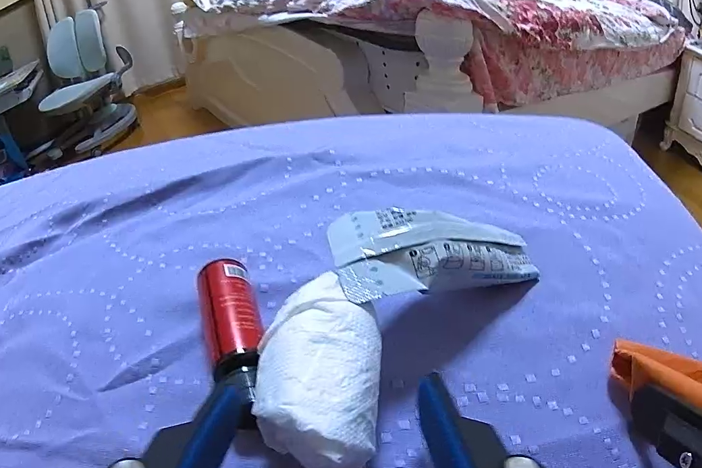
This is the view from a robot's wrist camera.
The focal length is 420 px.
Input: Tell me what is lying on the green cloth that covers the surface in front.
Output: The cloth is purple, not green; a red cylinder, a white bundle and a packet lie on it.
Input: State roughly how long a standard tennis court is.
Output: A standard tennis court is about 23.8 metres (78 feet) long.
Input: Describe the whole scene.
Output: A surface covered with a purple cloth holds a red cylinder with a black end, a white tissue-like bundle, a printed packet and something orange at the right edge. The tips of a dark gripper with blue parts show at the bottom. Behind the surface are a bed with floral bedding, a light blue chair and a wooden floor.
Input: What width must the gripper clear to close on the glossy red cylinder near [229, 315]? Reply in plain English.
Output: 23 mm or so.
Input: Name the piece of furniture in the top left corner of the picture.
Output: A light blue desk chair
